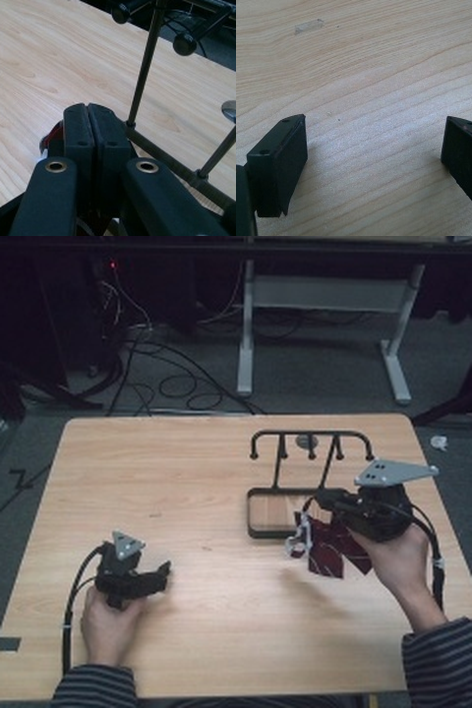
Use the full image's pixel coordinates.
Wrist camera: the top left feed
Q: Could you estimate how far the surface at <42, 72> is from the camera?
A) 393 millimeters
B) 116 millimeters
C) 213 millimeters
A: A
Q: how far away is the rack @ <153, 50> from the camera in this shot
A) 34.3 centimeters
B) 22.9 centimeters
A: B
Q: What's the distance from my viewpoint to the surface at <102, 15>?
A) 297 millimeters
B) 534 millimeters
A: B
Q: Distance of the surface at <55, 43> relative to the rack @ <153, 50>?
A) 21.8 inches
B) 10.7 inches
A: B
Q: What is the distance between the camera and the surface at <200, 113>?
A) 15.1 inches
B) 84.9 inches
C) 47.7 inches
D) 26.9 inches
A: A
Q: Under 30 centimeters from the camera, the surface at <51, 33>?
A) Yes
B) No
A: B
